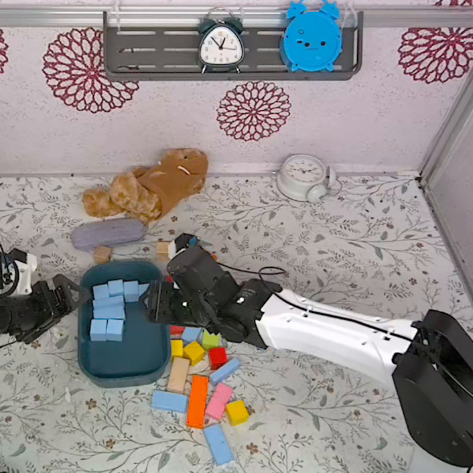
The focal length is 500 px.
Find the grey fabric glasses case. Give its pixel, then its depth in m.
(86, 236), 1.088 m
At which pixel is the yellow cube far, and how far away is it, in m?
(237, 413), 0.857 m
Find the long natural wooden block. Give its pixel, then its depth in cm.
(178, 380), 88.7 cm
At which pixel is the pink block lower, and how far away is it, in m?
(223, 394), 0.888 m
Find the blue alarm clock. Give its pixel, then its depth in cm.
(311, 38), 91.6 cm
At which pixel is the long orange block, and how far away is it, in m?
(198, 394), 0.878 m
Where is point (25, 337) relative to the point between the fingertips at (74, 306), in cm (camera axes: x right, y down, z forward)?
-6.6, 3.8, -7.7
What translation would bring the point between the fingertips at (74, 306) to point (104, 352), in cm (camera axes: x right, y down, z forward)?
5.0, 9.3, 4.2
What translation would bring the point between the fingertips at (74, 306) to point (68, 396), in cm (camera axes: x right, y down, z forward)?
-0.8, 16.1, -0.6
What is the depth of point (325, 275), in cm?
105.8
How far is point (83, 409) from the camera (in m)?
0.878
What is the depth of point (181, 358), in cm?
91.0
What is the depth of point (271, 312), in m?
0.606
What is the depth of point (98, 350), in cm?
94.0
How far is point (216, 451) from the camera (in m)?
0.831
